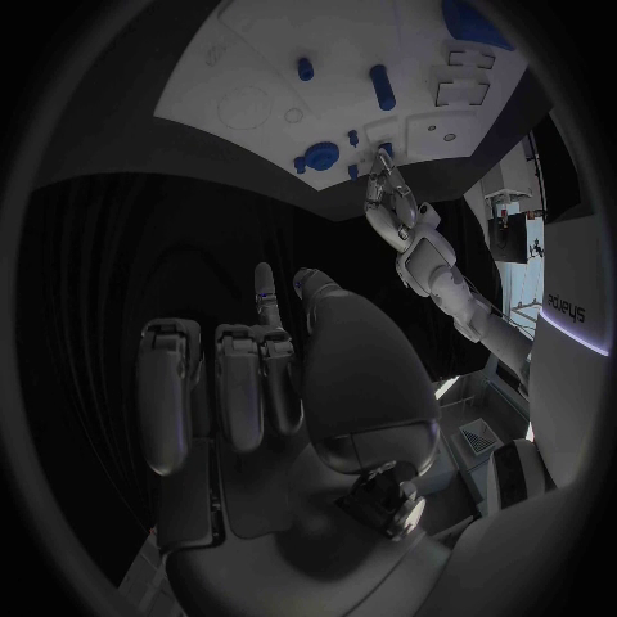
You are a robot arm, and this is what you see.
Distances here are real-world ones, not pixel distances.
How far are pixel (257, 189) and pixel (286, 125) from each other?
Answer:
19.8 centimeters
Length of the straight line joining pixel (310, 156) and pixel (216, 174)?
Answer:
16.9 centimeters
Guess how far pixel (286, 125) is from the lens.
Answer:
18.2 centimeters
Which of pixel (257, 189) or pixel (360, 156) is the shorter distance from the camera?
Answer:
Pixel (360, 156)
I need to know which is nearer the camera, pixel (216, 174) or pixel (217, 154).
Answer:
Pixel (217, 154)
Would you say pixel (310, 156) or pixel (364, 163) is farther from the camera?
Answer:
Pixel (364, 163)
how far away is pixel (217, 154) from pixel (364, 163)
Answer:
28.0 centimeters
